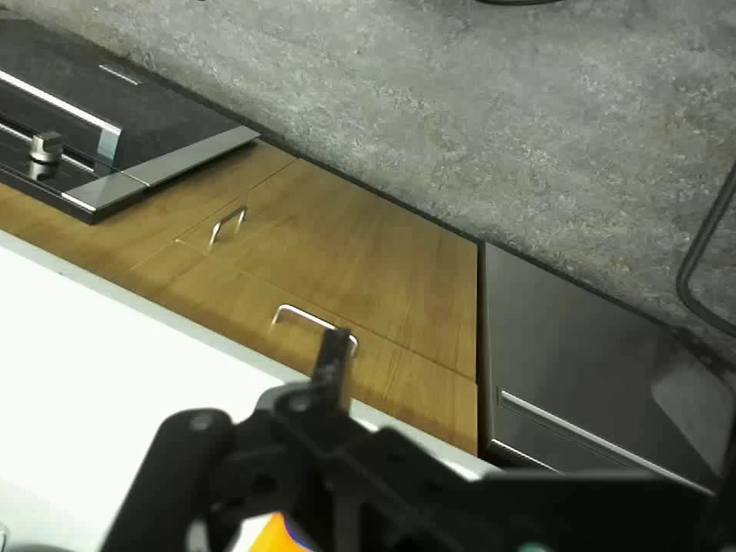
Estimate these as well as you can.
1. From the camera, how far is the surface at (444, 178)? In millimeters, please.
Close to 1335 millimeters.
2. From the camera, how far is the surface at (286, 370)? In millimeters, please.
Close to 579 millimeters.
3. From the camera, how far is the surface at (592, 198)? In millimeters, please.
Close to 1296 millimeters.
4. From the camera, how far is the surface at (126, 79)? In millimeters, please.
Close to 1157 millimeters.
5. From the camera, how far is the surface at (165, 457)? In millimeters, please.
Close to 100 millimeters.
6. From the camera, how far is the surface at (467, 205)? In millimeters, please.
Close to 1353 millimeters.
